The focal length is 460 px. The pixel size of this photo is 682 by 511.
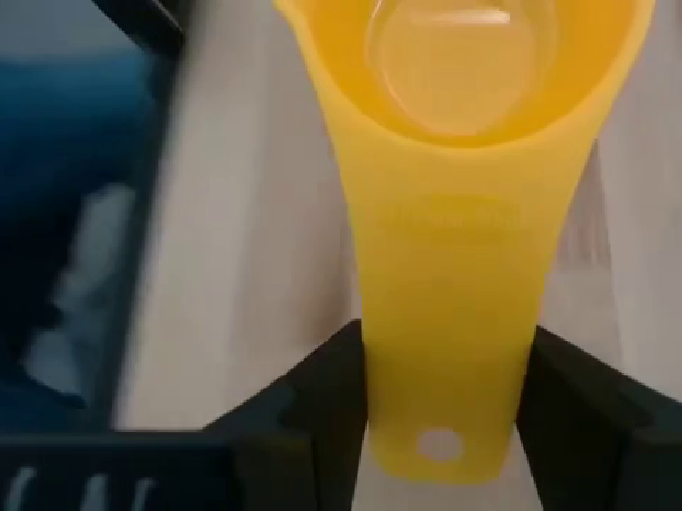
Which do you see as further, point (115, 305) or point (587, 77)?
point (115, 305)

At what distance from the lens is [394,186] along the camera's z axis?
7.1 centimetres

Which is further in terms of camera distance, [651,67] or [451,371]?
[651,67]

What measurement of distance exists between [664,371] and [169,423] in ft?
0.56

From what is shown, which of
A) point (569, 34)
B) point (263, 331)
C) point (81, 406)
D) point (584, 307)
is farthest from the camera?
point (81, 406)

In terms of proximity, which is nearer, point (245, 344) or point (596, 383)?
point (596, 383)

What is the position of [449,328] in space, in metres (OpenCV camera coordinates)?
(0.020, 0.013, 0.081)

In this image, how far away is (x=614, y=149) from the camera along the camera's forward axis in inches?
6.09

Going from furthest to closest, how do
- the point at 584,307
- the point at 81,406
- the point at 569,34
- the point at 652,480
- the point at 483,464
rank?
the point at 81,406, the point at 584,307, the point at 483,464, the point at 569,34, the point at 652,480

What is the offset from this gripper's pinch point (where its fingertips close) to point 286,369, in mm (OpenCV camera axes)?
(-41, 23, 63)

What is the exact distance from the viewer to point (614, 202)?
0.15 m

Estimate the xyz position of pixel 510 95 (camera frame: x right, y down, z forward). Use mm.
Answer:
(28, -27, 74)

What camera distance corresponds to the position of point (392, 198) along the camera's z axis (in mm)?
72

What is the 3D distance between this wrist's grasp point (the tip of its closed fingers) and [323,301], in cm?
7.1

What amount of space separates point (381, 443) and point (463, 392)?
0.076ft

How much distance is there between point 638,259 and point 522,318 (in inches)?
3.64

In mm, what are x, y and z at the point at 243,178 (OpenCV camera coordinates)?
(-41, -33, 201)

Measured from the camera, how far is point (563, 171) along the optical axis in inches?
2.54

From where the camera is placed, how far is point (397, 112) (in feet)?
0.25

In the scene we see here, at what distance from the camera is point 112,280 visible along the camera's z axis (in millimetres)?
206

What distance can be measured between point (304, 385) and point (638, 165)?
0.14 metres

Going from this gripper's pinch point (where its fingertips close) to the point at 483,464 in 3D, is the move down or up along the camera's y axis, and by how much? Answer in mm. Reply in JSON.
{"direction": "down", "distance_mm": 25}

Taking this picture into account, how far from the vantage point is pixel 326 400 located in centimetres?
6.7

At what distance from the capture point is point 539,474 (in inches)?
3.18

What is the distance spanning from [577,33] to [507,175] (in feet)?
0.09

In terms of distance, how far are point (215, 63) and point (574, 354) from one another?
21.0 cm

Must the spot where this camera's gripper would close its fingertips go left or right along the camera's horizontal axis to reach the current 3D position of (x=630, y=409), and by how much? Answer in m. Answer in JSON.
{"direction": "right", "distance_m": 0.018}
